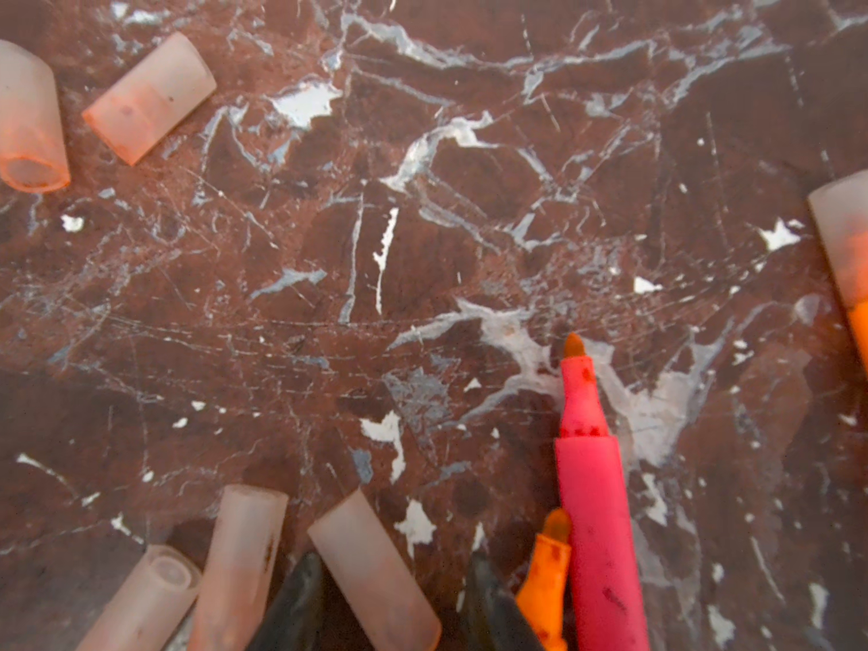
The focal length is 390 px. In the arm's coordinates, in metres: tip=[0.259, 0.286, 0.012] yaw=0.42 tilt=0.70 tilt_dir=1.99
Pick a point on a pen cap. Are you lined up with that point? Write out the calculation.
Pen cap: pixel (386, 599)
Where the gripper would land if lowered vertically: (385, 565)
Gap right in the picture ≈ 0.000 m
Gap up in the picture ≈ -0.007 m
Picture right, in the arm's axes = (cos(yaw), sin(yaw)) = (cos(0.42), sin(0.42)) = (0.913, 0.408)
Picture up, in the arm's axes = (-sin(yaw), cos(yaw)) = (-0.408, 0.913)
Move = gap right × picture right + gap up × picture up = 0.000 × (0.913, 0.408) + (-0.007) × (-0.408, 0.913) = (0.003, -0.006) m
Target = tip + move = (0.259, 0.286) + (0.003, -0.006) = (0.262, 0.280) m
Distance to move = √(0.003² + (-0.006)²) = 0.007 m
Lined up (within 0.02 m)? 0.007 < 0.02, so yes
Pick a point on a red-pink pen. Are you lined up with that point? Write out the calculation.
Red-pink pen: pixel (612, 633)
Where the gripper would land if lowered vertically: (385, 565)
Gap right in the picture ≈ 0.051 m
Gap up in the picture ≈ -0.011 m
Picture right, in the arm's axes = (cos(yaw), sin(yaw)) = (cos(0.42), sin(0.42)) = (0.913, 0.408)
Picture up, in the arm's axes = (-sin(yaw), cos(yaw)) = (-0.408, 0.913)
Move = gap right × picture right + gap up × picture up = 0.051 × (0.913, 0.408) + (-0.011) × (-0.408, 0.913) = (0.051, 0.011) m
Target = tip + move = (0.259, 0.286) + (0.051, 0.011) = (0.310, 0.297) m
Distance to move = √(0.051² + 0.011²) = 0.052 m
Lined up (within 0.02 m)? 0.052 ≥ 0.02, so no
